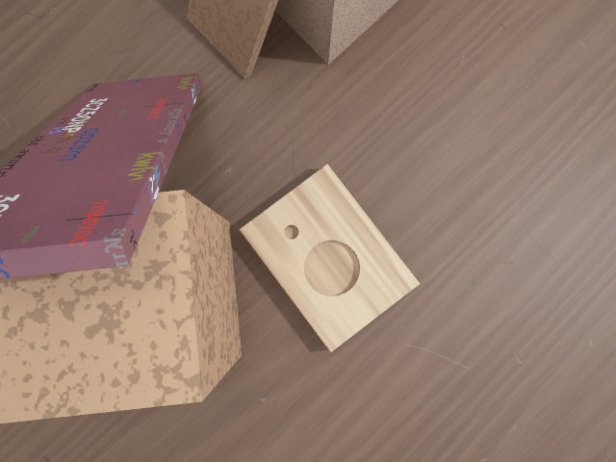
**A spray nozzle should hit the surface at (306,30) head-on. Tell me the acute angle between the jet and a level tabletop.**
Approx. 0°

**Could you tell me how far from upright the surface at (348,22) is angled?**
Approx. 0°

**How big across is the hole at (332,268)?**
Approx. 0.027 meters

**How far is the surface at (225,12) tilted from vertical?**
Approx. 27°

